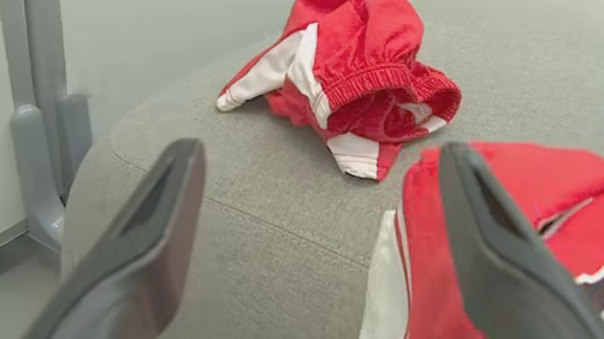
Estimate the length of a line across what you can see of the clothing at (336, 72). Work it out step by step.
True span ≈ 13.1 cm
Endpoints: (284, 29), (415, 137)
Apparent span = √((415 − 284)² + (137 − 29)²) = 170 px
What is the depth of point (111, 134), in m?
0.496
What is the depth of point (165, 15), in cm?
85.0
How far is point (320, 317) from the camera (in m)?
0.375
